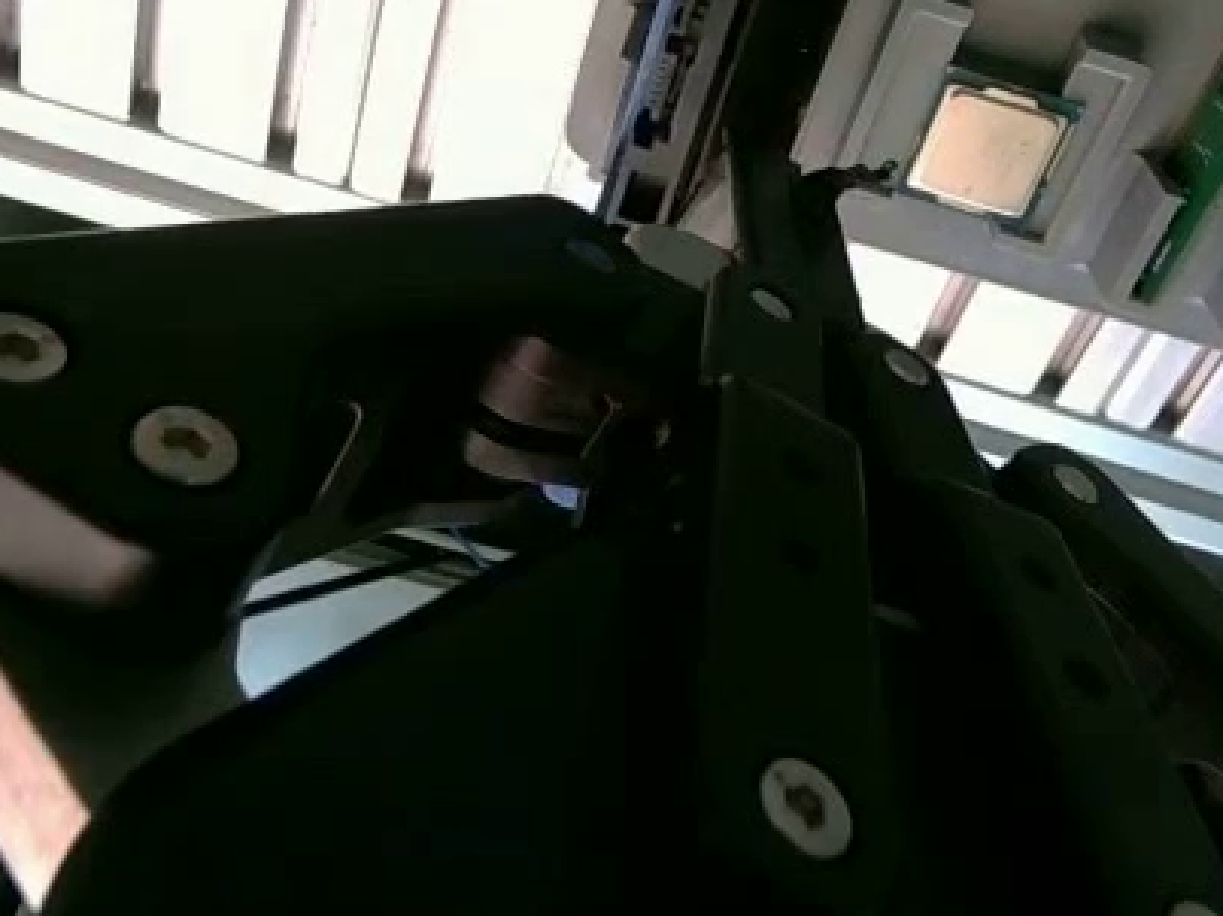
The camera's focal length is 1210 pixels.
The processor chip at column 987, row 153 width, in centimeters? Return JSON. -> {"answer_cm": 3.2}
